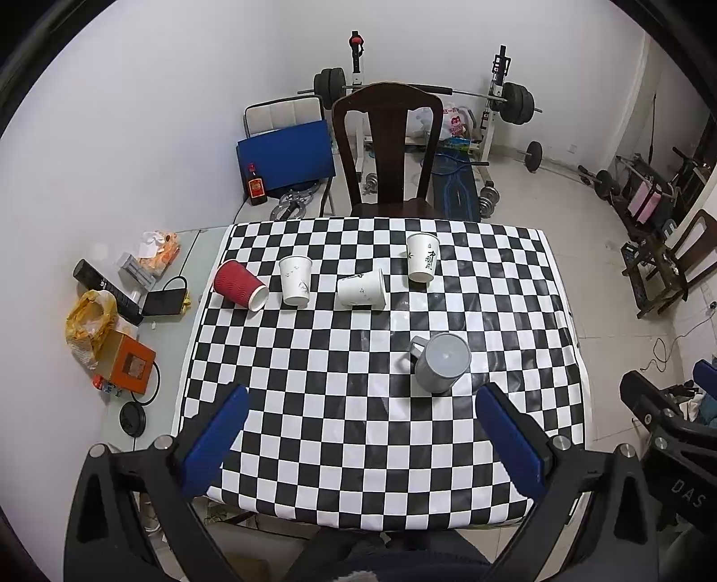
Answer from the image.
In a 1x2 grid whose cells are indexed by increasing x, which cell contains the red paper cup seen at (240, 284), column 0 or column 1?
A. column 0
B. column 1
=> A.
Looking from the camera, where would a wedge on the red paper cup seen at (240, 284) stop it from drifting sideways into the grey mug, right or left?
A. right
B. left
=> A.
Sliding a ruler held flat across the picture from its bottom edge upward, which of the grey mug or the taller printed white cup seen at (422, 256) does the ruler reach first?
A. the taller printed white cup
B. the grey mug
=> B.
